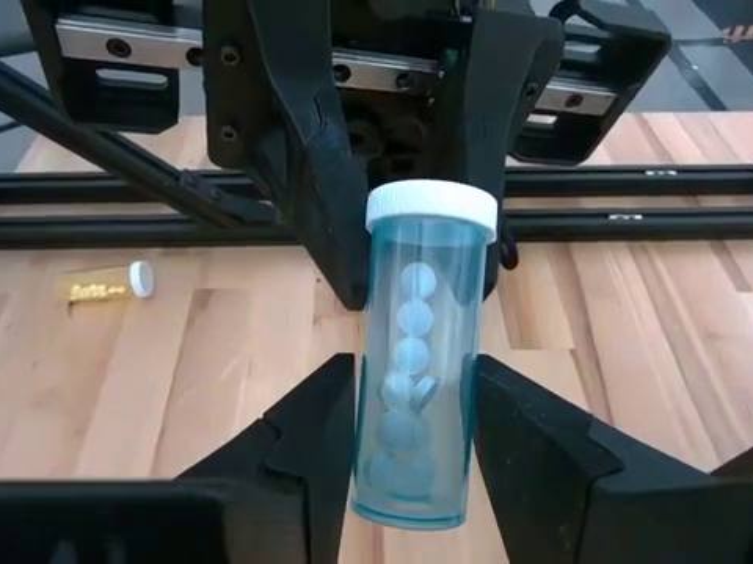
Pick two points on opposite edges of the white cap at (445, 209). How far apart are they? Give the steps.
Actual size ≈ 2.7 cm
Opposite edges: (367, 202), (498, 214)
Size in the image = √((498 − 367)² + (214 − 202)²) = 132 px
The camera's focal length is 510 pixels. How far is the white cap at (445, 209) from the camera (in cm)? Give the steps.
Distance = focal length × actual size / size in the image = 510 × 2.7 / 132 = 10.4 cm
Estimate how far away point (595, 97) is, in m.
0.17
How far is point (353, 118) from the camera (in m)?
0.17
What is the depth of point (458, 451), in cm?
9.4
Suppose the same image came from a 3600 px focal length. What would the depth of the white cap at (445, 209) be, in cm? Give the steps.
Distance = focal length × actual size / size in the image = 3600 × 2.7 / 132 = 73.6 cm
